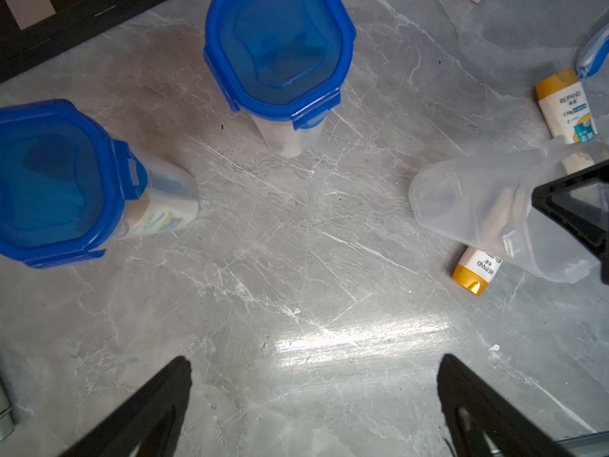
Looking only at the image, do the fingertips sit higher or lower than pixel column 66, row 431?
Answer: higher
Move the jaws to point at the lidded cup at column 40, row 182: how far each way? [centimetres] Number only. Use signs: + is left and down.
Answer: +15.3, -4.3
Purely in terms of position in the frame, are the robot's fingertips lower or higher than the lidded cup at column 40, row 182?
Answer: lower
